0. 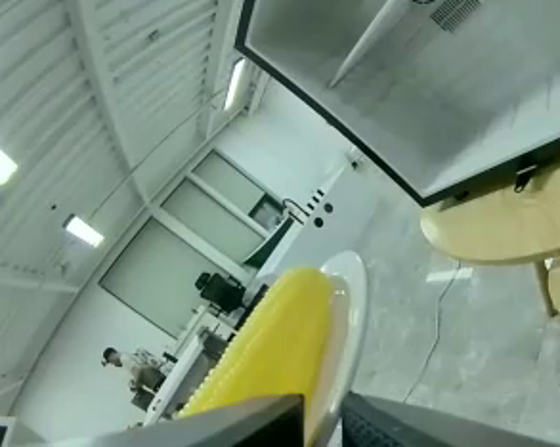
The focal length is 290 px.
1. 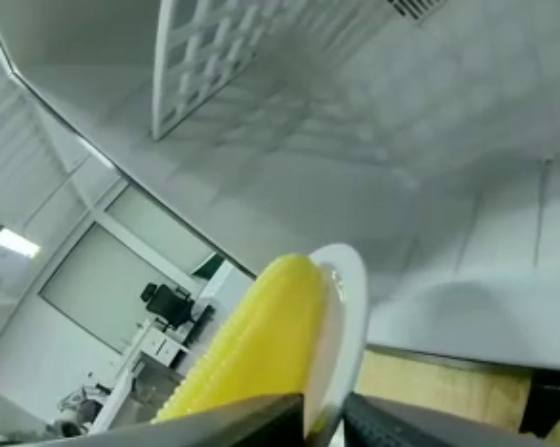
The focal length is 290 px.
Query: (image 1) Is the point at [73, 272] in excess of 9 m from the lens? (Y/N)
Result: N.
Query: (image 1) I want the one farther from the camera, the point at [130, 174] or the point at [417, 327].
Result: The point at [130, 174].
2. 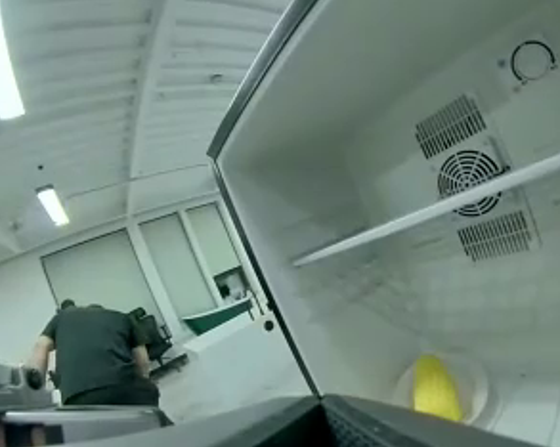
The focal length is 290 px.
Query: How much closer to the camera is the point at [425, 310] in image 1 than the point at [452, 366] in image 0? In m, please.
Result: 0.75 m.
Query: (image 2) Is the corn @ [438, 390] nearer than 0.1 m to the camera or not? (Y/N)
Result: N.
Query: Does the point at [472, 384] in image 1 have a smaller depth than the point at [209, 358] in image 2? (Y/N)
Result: Y.
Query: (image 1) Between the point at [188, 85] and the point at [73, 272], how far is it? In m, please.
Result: 5.59 m.
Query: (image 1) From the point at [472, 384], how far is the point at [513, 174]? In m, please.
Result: 0.18 m.
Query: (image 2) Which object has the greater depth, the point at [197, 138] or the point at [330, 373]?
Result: The point at [197, 138].
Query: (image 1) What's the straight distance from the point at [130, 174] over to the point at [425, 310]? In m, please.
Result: 0.27 m.
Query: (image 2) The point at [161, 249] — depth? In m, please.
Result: 5.28 m.
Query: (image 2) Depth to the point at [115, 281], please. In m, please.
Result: 4.77 m.
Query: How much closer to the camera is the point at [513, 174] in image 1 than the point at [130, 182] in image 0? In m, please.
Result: 4.12 m.
